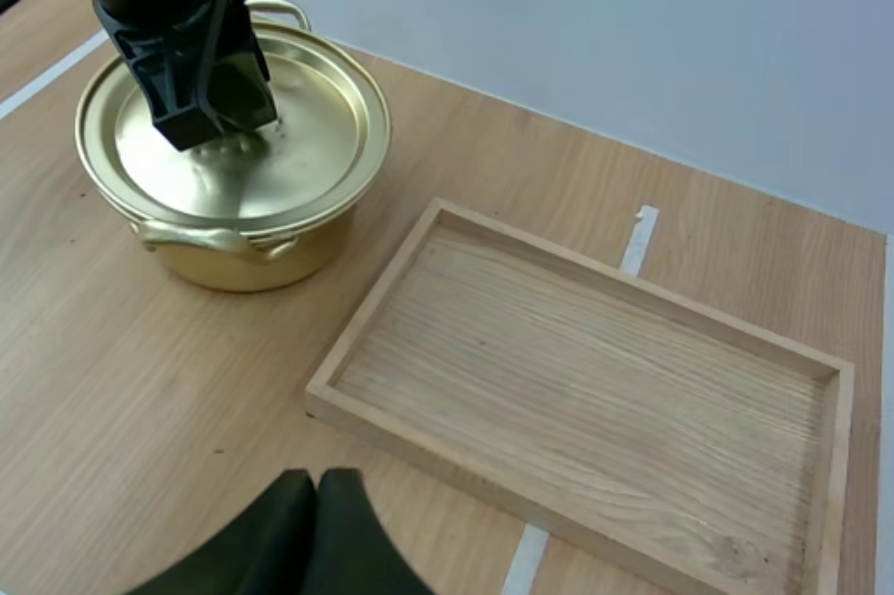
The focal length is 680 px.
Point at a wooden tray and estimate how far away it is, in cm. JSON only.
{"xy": [585, 363], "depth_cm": 38.0}
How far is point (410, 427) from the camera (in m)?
0.333
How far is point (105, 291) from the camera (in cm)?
39.6
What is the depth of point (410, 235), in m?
0.408
